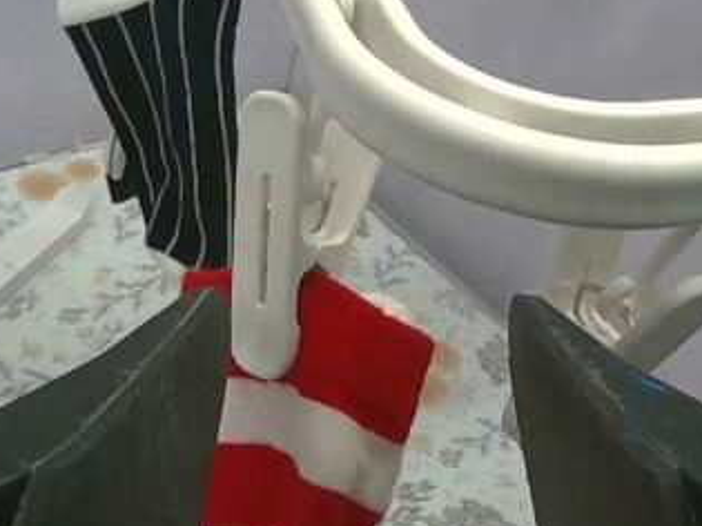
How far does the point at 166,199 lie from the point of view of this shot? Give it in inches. 14.6
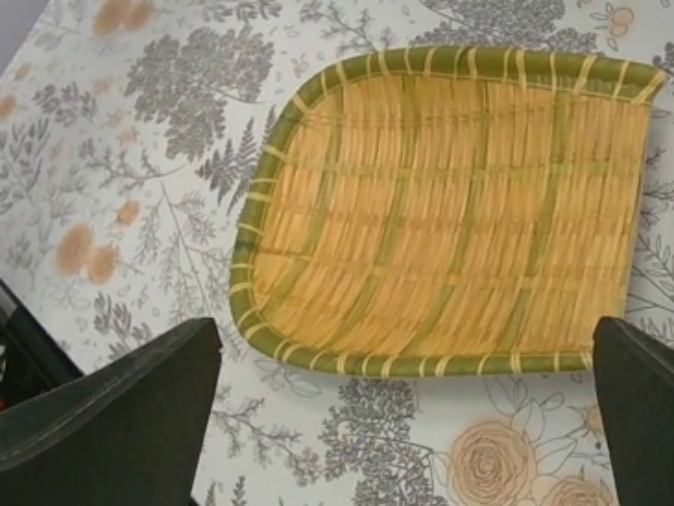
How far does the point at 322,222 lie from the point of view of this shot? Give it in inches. 15.5
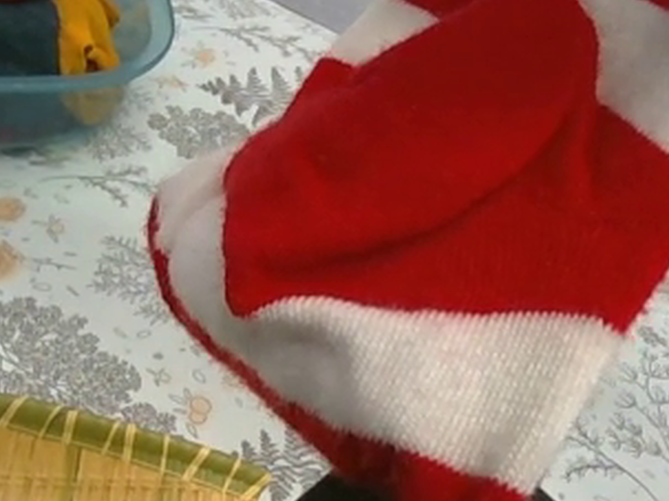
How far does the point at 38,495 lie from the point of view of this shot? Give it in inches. 15.4
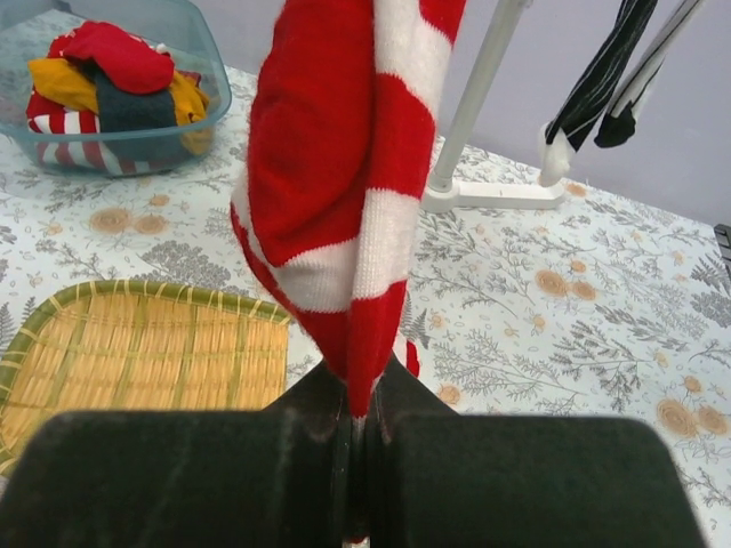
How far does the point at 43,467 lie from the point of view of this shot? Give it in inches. 1.3
